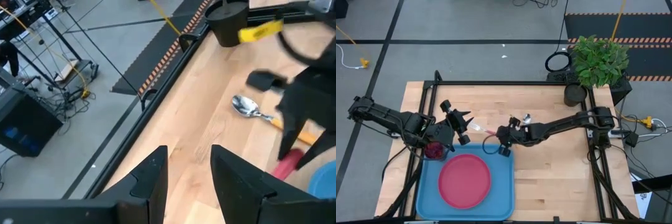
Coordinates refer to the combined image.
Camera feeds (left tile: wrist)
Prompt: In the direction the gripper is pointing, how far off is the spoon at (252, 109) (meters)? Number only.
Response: 0.314

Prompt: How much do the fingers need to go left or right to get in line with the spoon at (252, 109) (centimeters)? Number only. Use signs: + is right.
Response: 15.4

